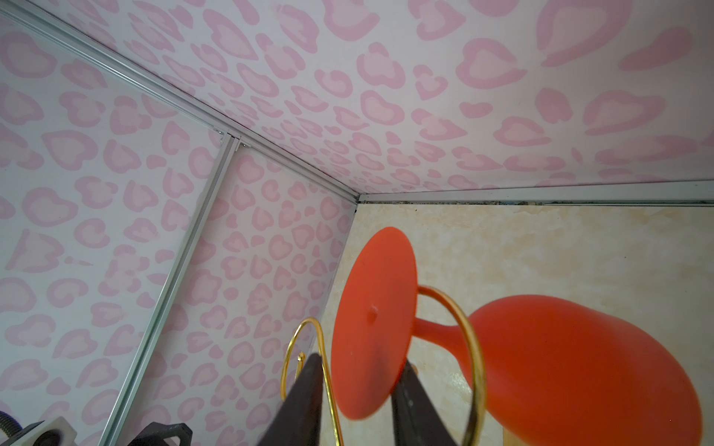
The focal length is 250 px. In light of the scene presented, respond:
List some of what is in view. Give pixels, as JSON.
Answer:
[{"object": "red wine glass", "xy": [579, 367]}]

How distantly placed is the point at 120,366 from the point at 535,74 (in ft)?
2.924

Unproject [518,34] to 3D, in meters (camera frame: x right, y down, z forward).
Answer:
(0.142, -0.154, 0.216)

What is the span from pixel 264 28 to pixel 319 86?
3.81 inches

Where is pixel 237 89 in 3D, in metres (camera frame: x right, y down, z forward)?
(-0.227, -0.243, 0.481)

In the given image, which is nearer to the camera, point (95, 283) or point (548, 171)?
point (548, 171)

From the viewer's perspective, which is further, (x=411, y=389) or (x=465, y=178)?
(x=465, y=178)

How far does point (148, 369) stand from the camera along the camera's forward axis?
0.594 metres

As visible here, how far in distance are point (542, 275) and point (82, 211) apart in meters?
0.846

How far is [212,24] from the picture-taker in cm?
34.2

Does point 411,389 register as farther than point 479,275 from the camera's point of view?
No

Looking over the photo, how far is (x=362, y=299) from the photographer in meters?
0.123

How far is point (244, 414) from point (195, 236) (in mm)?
512

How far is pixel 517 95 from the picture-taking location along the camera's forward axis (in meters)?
0.271

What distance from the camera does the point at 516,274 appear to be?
379 mm

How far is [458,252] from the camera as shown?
1.535 feet

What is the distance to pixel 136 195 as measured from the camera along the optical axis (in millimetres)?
556

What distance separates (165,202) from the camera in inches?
23.04
